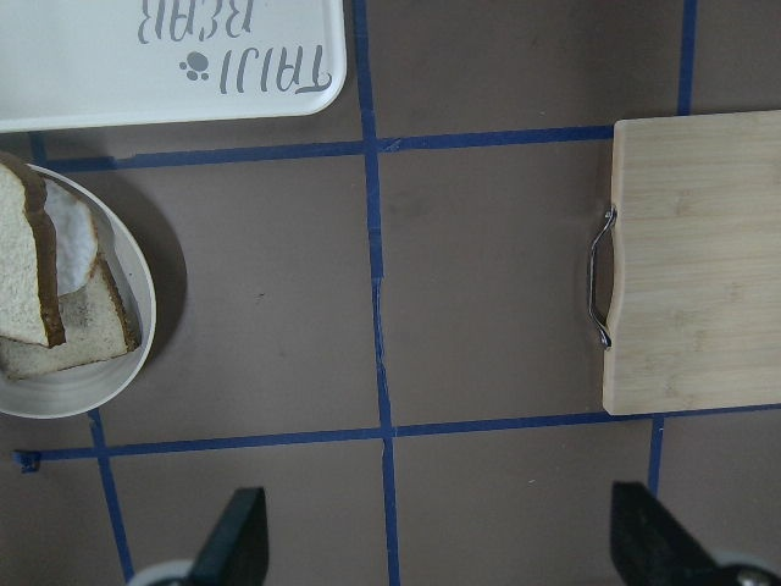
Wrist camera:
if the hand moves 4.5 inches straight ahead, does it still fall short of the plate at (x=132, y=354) yes
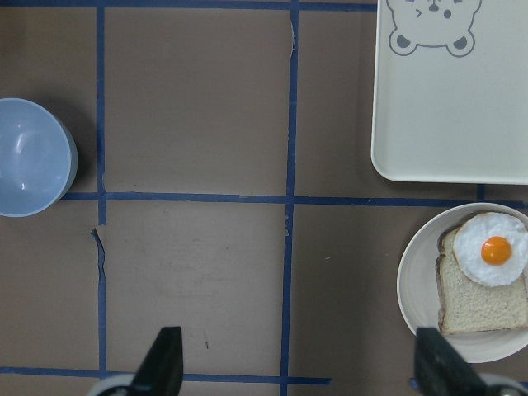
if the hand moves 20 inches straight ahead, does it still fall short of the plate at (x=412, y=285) no
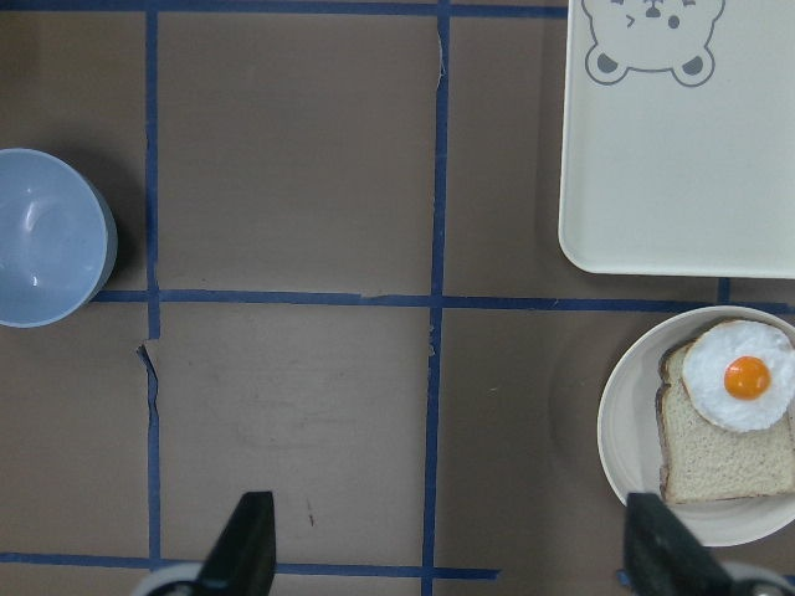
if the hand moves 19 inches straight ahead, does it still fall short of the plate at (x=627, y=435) no
